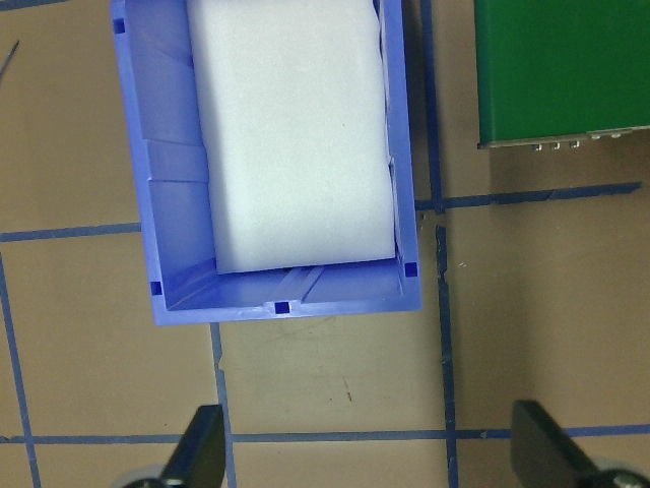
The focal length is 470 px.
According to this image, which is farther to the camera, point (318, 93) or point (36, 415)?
point (36, 415)

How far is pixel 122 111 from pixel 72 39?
0.089 m

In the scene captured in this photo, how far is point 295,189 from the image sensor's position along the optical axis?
43.8cm

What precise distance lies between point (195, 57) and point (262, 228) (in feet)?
0.551

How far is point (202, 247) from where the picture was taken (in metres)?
0.428

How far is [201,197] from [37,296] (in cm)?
25.3

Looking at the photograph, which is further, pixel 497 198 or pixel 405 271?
pixel 497 198

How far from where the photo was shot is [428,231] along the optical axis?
45.9 cm

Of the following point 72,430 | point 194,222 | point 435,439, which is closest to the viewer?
point 194,222

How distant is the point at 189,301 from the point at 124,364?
20.7 cm

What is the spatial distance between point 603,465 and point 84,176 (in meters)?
0.611

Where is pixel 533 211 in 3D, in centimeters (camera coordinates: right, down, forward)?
(19.3, -3.1, 44.3)

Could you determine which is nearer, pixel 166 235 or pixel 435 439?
pixel 166 235

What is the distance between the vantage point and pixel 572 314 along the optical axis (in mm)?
452

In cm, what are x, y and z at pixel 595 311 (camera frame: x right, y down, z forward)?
(25.5, 6.4, 44.9)

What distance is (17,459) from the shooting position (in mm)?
563

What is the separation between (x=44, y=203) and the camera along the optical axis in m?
0.510

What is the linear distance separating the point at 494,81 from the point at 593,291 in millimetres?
226

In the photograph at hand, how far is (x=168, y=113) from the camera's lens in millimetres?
384

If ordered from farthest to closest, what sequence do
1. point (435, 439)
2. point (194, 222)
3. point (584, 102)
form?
point (435, 439), point (194, 222), point (584, 102)

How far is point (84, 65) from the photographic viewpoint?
481 millimetres

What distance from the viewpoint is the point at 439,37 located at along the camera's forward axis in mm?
432

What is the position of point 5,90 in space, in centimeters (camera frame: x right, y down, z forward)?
(-34.4, -16.3, 49.7)
